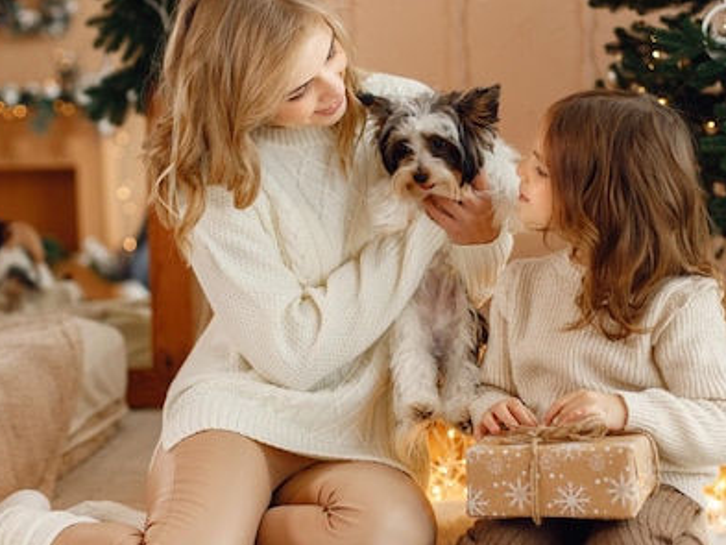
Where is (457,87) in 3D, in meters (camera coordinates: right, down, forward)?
(0.32, -0.62, 3.71)

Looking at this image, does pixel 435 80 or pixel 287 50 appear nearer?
pixel 287 50

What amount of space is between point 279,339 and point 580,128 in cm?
64

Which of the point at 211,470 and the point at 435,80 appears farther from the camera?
the point at 435,80

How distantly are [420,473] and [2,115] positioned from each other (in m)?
4.33

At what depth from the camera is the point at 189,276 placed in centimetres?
380

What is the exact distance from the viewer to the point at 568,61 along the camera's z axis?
3652mm

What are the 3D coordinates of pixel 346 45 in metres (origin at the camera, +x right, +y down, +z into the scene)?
(-0.03, -0.42, 2.08)

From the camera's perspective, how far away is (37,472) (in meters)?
2.74

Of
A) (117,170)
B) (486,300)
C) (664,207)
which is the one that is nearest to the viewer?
(664,207)

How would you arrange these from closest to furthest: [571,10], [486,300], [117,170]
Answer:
[486,300] < [571,10] < [117,170]

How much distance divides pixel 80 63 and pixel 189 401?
3.97m

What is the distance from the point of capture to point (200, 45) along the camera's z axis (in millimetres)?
1986

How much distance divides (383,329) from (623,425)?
0.51m

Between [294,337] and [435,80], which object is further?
[435,80]

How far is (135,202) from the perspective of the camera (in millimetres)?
5849

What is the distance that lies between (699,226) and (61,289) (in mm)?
3057

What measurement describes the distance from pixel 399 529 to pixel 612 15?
2.29m

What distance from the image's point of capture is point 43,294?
4.28 meters

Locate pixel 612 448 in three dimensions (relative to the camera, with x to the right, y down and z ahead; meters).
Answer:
(0.38, 0.26, 1.63)

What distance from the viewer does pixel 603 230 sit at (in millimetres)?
1832

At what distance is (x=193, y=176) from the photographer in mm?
2002

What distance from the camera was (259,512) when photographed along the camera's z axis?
192 cm
